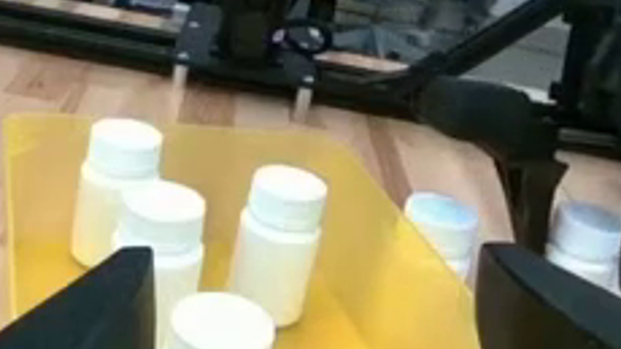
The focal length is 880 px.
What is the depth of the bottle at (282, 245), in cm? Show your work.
Actual span: about 3.6 cm
Edges: (240, 235), (313, 253)
Span in pixels = sqrt((313 - 240)^2 + (253 - 235)^2) = 75 px
Depth = focal length * actual span / span in pixels = 880 * 3.6 / 75 = 42.2 cm
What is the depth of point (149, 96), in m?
0.70
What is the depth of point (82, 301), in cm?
8.8
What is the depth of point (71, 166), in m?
0.45
